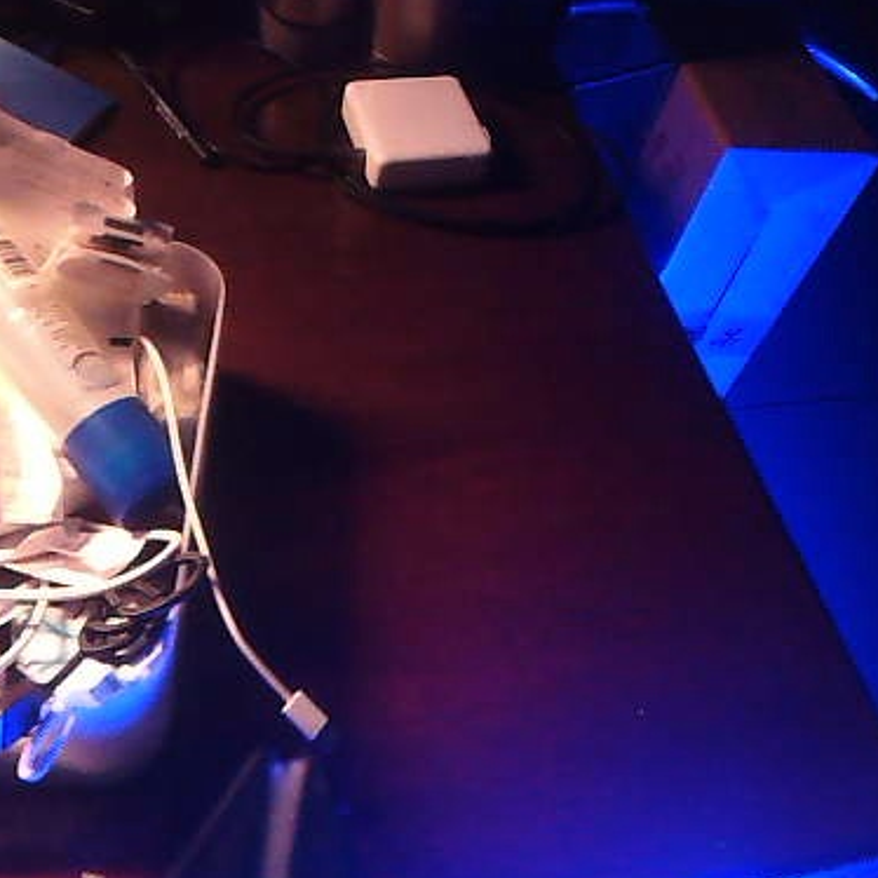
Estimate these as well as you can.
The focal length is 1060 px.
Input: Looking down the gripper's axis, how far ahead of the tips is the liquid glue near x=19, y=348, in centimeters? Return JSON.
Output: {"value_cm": 32.3}
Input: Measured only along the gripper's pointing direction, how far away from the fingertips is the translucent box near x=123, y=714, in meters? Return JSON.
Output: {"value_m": 0.199}
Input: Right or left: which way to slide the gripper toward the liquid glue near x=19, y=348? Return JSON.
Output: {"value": "left"}
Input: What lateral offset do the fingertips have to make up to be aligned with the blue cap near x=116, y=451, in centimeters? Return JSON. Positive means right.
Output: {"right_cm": -10.4}
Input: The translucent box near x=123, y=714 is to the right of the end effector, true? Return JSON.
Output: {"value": false}
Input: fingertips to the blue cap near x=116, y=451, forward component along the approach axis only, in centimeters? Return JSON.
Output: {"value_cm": 29.1}
